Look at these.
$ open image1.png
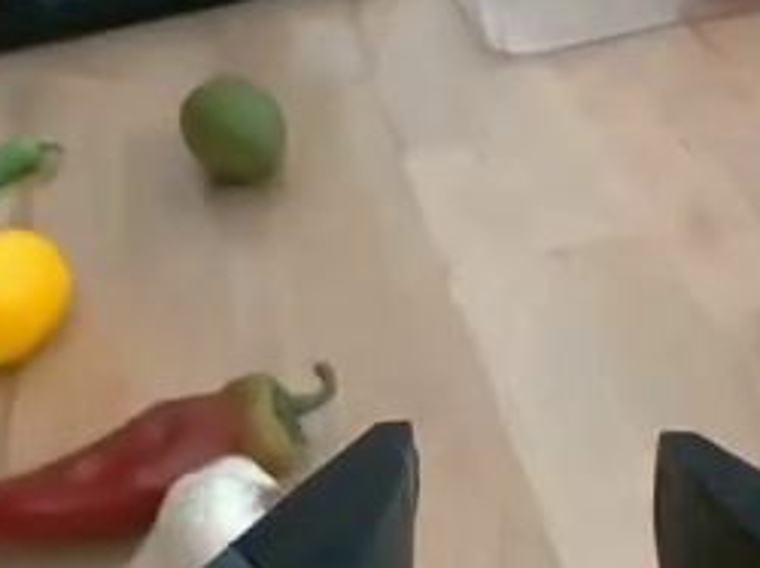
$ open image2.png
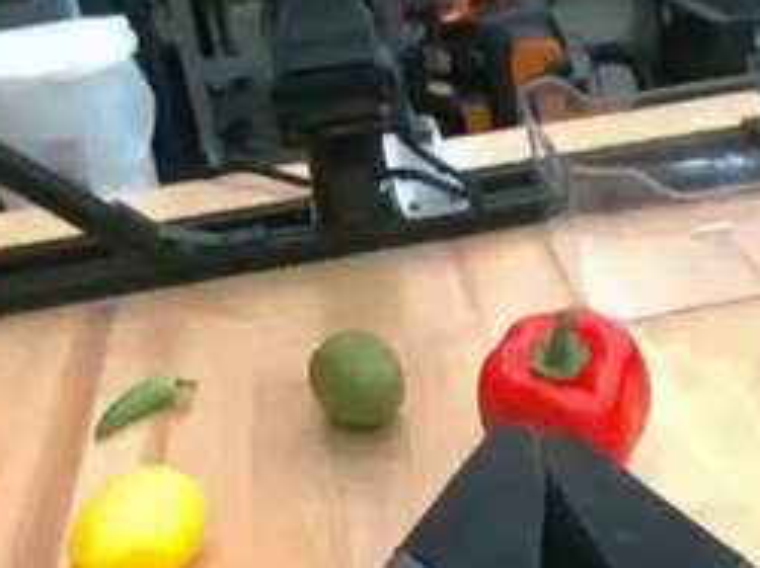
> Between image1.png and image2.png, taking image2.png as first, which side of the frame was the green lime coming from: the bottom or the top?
the bottom
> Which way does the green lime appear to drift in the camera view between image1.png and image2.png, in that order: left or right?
right
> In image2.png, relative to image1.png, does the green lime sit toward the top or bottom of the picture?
bottom
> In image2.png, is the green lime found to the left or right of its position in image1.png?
right
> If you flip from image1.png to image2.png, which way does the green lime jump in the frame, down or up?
down
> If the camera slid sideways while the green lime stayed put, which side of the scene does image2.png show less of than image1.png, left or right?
right
